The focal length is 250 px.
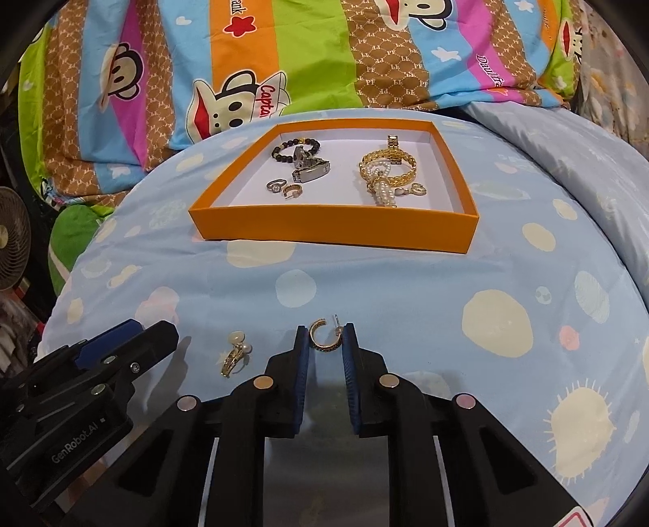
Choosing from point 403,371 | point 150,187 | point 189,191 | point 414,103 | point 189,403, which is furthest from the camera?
point 414,103

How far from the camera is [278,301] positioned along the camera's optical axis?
0.485ft

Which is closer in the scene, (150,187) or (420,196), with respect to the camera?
(420,196)

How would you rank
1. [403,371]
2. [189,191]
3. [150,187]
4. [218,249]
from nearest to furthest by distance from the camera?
[403,371], [218,249], [189,191], [150,187]

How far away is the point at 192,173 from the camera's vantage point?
0.984 feet

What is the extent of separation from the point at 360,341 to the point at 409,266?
0.189 feet

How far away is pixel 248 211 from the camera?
164 mm

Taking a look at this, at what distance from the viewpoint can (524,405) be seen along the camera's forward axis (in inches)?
3.36

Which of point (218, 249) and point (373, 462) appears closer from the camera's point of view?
point (373, 462)

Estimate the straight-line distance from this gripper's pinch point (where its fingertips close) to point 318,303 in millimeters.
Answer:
25

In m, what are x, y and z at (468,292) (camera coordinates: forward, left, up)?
(0.133, -0.084, -0.012)

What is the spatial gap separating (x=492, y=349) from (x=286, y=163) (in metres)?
0.272

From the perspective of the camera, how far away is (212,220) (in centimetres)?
17.6

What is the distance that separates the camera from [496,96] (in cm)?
33.8

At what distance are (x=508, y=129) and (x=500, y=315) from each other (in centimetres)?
34.6

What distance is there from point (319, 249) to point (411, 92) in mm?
415

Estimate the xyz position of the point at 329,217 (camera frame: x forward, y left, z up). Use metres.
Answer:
(0.154, -0.002, 0.035)

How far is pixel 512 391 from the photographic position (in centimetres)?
9.2

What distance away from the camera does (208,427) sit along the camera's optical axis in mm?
62

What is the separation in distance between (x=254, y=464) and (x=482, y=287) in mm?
148

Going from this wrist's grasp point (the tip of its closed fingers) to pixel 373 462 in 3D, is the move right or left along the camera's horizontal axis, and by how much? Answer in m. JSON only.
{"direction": "right", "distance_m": 0.019}

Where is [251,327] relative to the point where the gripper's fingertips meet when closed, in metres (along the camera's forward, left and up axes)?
(0.010, 0.045, 0.005)

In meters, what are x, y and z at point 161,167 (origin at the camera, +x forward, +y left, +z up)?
(0.371, 0.314, 0.200)

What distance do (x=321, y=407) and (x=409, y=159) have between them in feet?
0.767

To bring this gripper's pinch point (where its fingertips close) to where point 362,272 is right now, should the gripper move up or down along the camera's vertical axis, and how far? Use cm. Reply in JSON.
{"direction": "up", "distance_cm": 3.7}

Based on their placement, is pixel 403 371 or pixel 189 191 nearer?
pixel 403 371

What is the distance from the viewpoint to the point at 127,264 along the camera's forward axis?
0.649 feet
